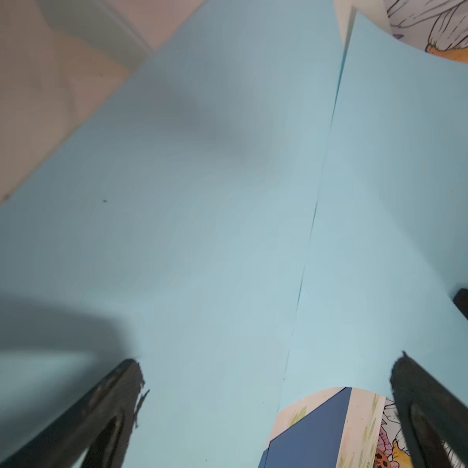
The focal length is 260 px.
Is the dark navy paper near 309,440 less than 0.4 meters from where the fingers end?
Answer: Yes.
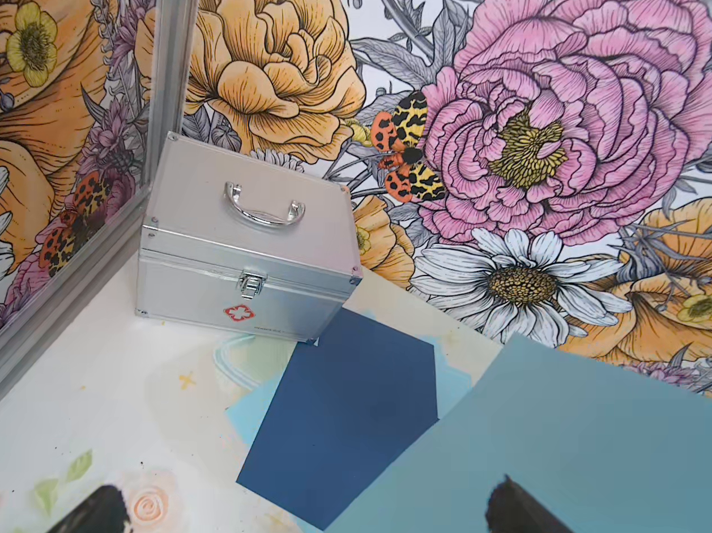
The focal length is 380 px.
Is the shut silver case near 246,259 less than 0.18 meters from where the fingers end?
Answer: No.
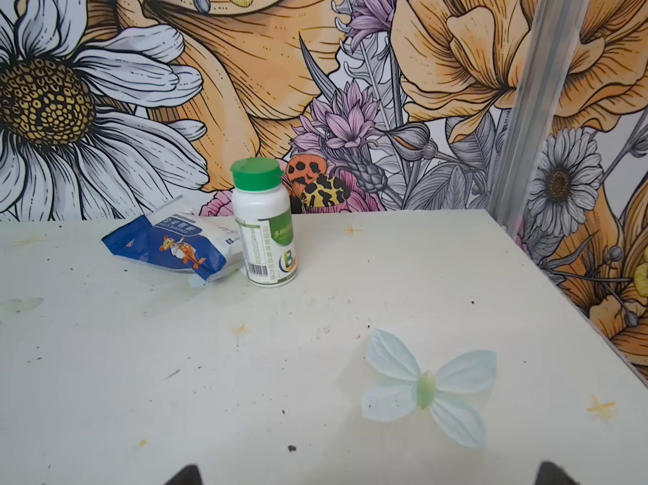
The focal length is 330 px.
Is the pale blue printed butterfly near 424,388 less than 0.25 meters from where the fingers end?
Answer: Yes.
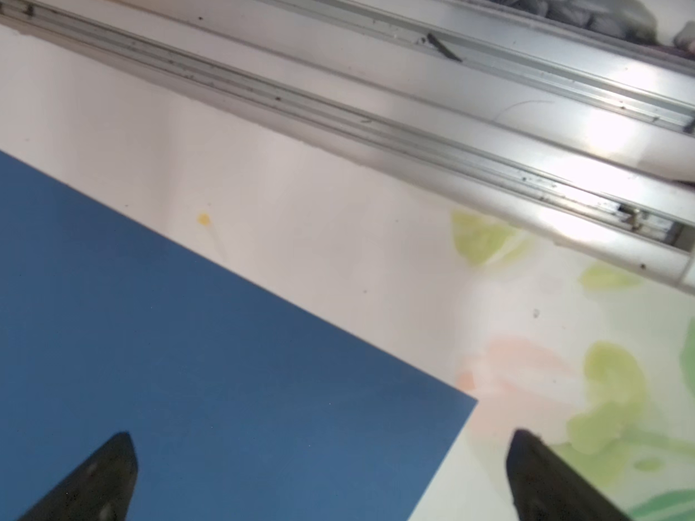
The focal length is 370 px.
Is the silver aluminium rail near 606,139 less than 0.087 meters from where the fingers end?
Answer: No.
